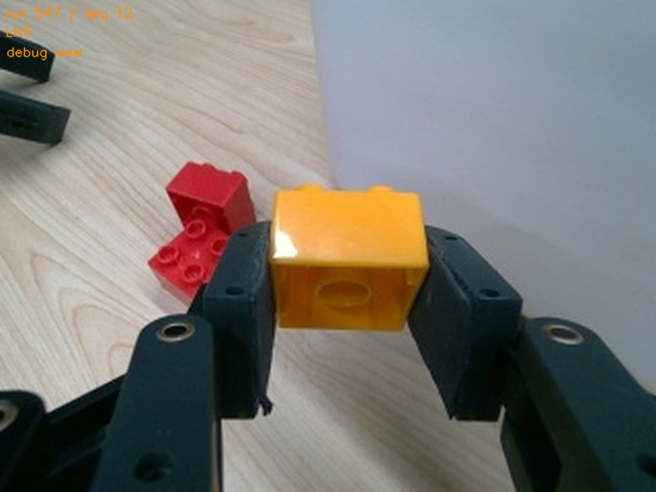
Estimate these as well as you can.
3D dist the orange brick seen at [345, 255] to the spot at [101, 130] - 0.248 m
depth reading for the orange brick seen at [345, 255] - 0.086 m
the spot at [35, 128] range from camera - 0.248 m
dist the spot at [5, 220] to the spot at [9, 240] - 0.017 m
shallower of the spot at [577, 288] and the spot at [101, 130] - the spot at [577, 288]
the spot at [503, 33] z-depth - 0.102 m
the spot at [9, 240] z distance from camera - 0.223 m
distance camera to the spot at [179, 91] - 0.292 m
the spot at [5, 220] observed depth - 0.231 m
